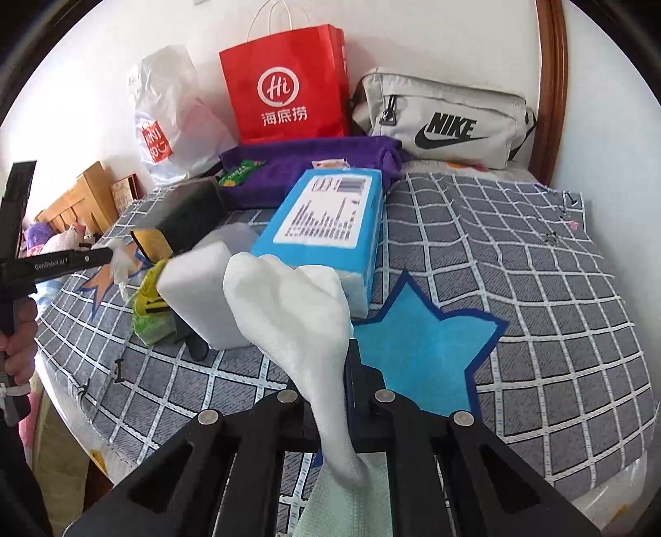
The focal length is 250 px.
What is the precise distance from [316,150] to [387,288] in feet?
1.159

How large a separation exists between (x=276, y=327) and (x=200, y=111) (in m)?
0.542

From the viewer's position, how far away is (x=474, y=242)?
0.236 metres

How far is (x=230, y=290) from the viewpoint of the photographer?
3.91 inches

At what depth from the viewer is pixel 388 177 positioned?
0.285 meters

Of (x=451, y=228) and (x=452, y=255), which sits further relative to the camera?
(x=451, y=228)

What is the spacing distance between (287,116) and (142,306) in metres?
0.427

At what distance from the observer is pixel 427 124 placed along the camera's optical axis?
0.368 metres

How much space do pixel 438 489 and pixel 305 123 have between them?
1.743 ft

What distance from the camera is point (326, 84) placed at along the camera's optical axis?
0.363 meters

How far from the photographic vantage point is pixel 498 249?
0.756 ft

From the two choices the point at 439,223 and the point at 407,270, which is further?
the point at 439,223

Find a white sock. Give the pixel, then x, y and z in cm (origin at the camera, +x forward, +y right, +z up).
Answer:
(289, 305), at (10.4, -1.9, -1.0)

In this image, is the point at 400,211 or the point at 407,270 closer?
the point at 407,270

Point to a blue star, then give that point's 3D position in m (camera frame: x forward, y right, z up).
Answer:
(421, 351), at (0.171, 0.061, -0.050)

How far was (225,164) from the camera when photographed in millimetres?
445

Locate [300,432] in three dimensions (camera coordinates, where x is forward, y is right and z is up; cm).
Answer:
(6.9, -1.1, -4.7)

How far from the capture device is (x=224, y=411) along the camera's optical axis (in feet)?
0.511

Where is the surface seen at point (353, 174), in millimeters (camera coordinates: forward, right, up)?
(250, 19, 111)
